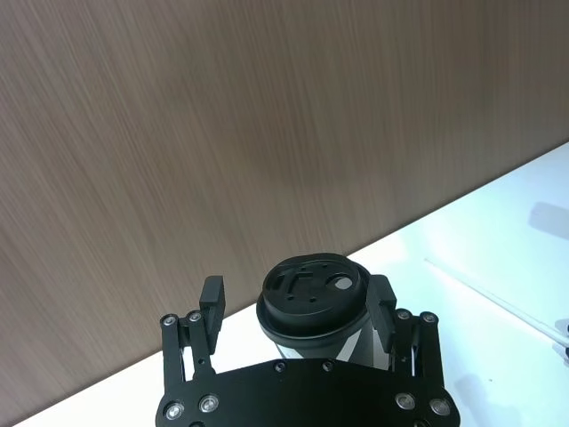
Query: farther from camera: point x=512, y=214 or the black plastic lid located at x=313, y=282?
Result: point x=512, y=214
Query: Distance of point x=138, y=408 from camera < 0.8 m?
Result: yes
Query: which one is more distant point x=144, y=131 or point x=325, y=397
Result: point x=144, y=131
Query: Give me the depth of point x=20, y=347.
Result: around 0.335 m
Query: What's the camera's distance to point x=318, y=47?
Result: around 0.374 m
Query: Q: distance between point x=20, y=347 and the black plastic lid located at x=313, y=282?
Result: around 0.297 m
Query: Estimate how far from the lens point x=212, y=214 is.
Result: around 0.378 m
